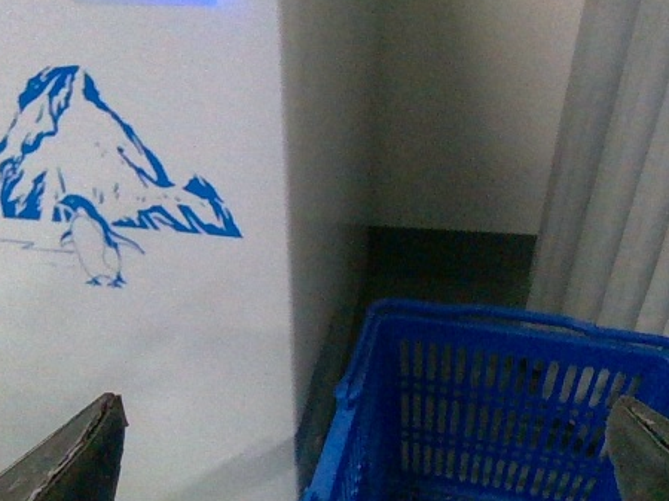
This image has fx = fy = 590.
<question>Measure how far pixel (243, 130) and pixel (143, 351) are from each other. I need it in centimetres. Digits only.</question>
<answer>21.4</answer>
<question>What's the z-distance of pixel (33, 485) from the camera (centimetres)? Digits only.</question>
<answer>7.2</answer>
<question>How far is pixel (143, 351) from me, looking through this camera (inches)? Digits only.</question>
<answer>19.1</answer>
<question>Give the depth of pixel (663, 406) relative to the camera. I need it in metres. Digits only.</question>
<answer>0.518</answer>
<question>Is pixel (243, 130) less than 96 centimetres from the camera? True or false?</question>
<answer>True</answer>
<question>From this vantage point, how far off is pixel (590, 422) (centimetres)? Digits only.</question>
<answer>60.5</answer>
